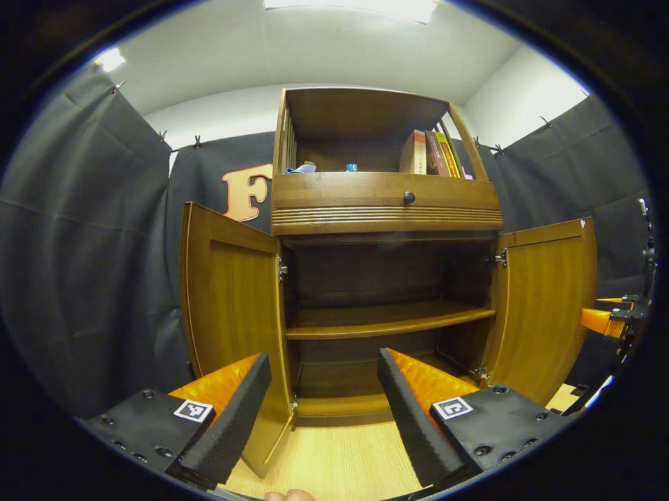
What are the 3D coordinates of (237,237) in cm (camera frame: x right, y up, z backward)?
(-12.2, 1.9, -26.2)

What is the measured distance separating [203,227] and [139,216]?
87.0 centimetres

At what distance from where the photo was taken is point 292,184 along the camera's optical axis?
46.9cm

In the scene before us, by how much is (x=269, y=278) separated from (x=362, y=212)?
245 millimetres

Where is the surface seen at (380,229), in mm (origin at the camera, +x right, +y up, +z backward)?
(97, 51, -462)

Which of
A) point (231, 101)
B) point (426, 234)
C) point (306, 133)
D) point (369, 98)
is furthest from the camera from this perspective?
point (231, 101)

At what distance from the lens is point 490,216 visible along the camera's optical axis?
475mm

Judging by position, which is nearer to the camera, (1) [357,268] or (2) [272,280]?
(2) [272,280]

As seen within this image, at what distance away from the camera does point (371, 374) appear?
2.116 ft

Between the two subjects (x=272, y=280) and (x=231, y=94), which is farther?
(x=231, y=94)

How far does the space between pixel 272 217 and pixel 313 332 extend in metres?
0.291

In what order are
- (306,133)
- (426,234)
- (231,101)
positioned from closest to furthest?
(426,234)
(306,133)
(231,101)

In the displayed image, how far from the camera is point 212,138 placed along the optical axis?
1.137 m

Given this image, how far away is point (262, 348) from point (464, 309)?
21.14 inches

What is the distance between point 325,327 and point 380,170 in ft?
2.481

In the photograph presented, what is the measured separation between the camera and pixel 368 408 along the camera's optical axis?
0.436 m

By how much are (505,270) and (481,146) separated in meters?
1.027

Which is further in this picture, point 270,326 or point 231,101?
point 231,101

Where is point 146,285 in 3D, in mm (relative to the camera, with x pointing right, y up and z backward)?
(-782, -168, -679)

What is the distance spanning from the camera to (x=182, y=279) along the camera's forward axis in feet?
0.530

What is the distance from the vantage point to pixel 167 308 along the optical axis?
2.523ft

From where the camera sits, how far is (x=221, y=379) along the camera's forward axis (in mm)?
96

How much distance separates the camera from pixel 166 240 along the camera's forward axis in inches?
33.76
